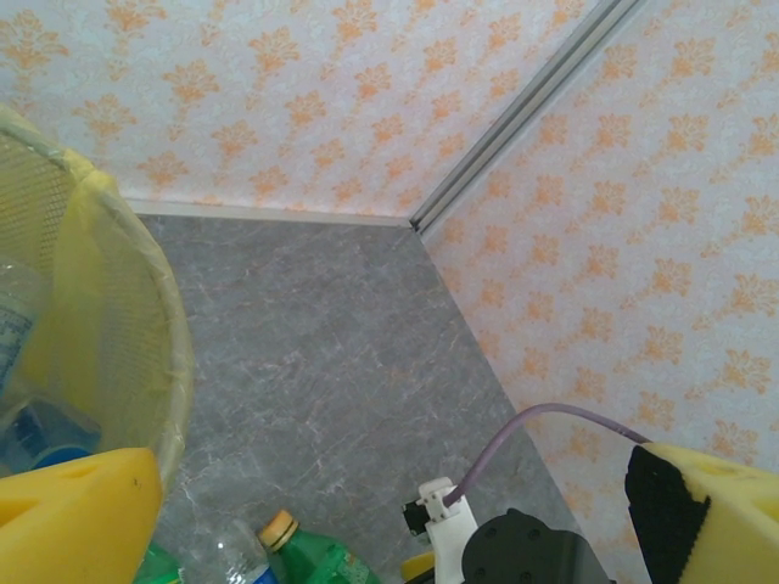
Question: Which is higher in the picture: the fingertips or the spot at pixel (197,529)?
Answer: the fingertips

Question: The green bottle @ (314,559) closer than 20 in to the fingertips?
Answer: yes

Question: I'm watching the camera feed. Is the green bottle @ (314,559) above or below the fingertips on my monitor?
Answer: below

